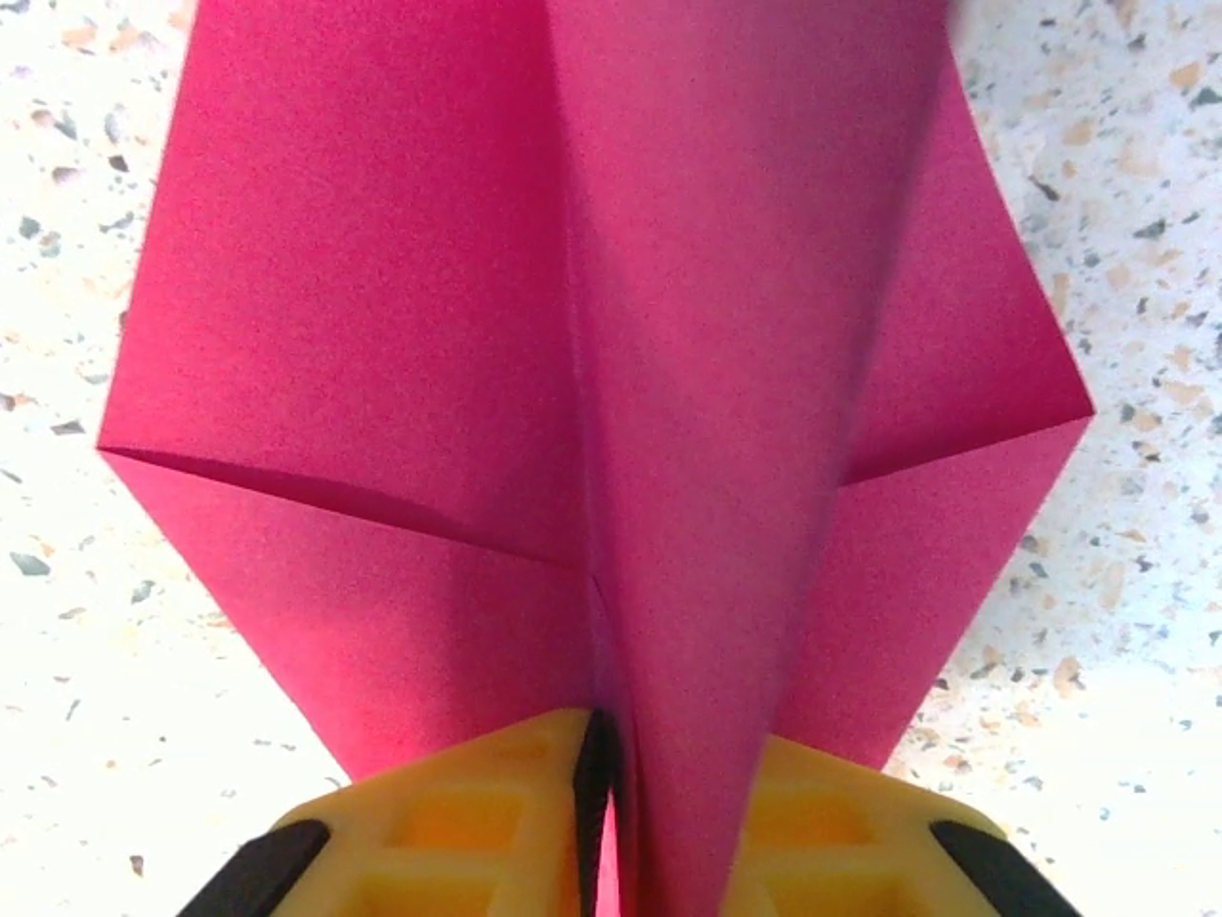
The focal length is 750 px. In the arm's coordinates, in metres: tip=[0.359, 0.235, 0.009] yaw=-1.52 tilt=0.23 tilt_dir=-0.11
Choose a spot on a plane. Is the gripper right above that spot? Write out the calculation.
Plane: pixel (384, 383)
Where the gripper would land: (624, 743)
Gap right in the image ~ -0.025 m
Gap up in the image ~ 0.045 m
Image right, in the arm's axes = (cos(yaw), sin(yaw)) = (cos(-1.52), sin(-1.52)) = (0.051, -0.999)
Image up, in the arm's axes = (-sin(yaw), cos(yaw)) = (0.999, 0.051)
Move = gap right * image right + gap up * image up = -0.025 * (0.051, -0.999) + 0.045 * (0.999, 0.051) = (0.044, 0.027) m
New position = tip + move = (0.359, 0.235) + (0.044, 0.027) = (0.403, 0.262) m
Length of the move = sqrt(0.044**2 + 0.027**2) = 0.052 m
Lined up (within 0.02 m)? 0.052 >= 0.02, so no
